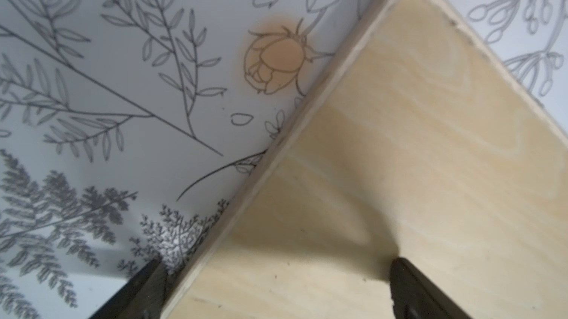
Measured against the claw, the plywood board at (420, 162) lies right.
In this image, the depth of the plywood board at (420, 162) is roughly nine centimetres.
